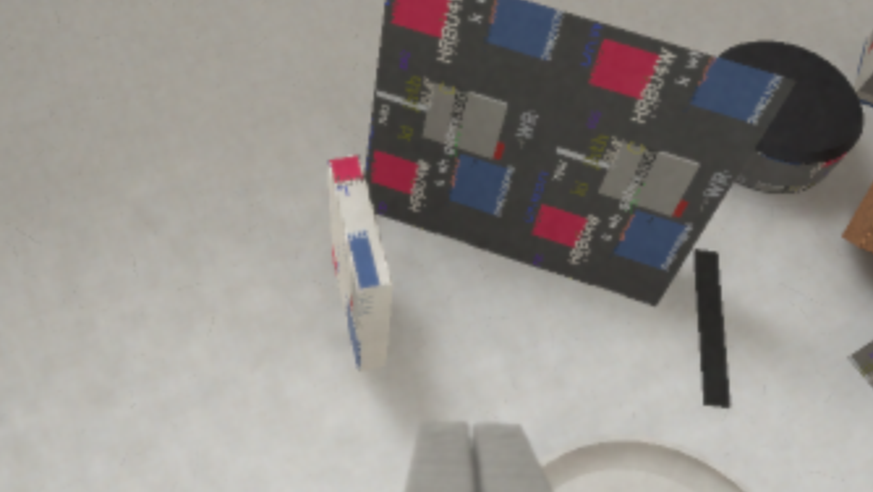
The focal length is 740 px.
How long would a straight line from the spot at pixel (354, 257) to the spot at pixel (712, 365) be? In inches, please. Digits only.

7.3

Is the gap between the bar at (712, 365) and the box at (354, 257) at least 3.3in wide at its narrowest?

yep

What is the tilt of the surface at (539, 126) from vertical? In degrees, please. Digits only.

13

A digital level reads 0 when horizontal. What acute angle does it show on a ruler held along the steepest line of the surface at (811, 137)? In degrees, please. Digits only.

1

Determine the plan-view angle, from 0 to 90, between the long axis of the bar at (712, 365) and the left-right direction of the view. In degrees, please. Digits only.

84

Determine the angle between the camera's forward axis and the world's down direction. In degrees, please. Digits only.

32

